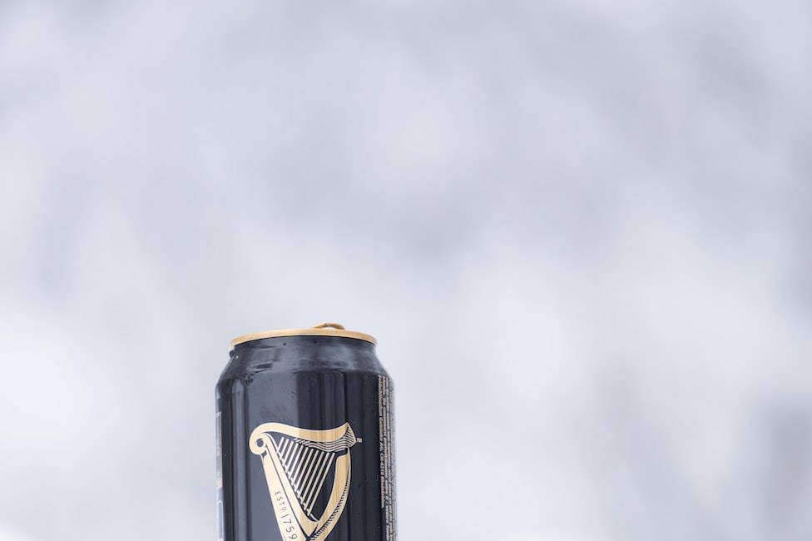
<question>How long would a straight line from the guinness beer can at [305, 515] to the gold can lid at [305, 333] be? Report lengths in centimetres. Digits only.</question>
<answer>7.0</answer>
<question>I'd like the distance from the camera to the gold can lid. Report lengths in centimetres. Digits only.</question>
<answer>75.7</answer>
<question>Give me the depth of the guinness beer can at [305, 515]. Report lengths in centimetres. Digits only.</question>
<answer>74.1</answer>
